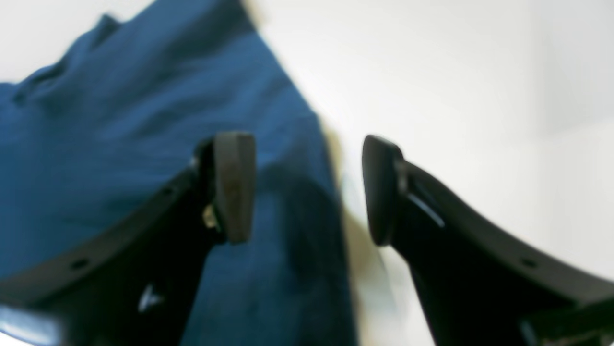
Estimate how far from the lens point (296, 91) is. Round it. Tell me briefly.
Looks like 6 in.
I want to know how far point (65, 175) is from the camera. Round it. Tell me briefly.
6 in, roughly.
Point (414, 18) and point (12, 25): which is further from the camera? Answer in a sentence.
I think point (12, 25).
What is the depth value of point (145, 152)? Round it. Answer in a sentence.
Point (145, 152) sits about 7 in away.
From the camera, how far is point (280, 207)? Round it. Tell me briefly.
About 6 in.
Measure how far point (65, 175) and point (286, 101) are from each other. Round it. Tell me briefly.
Roughly 6 in.
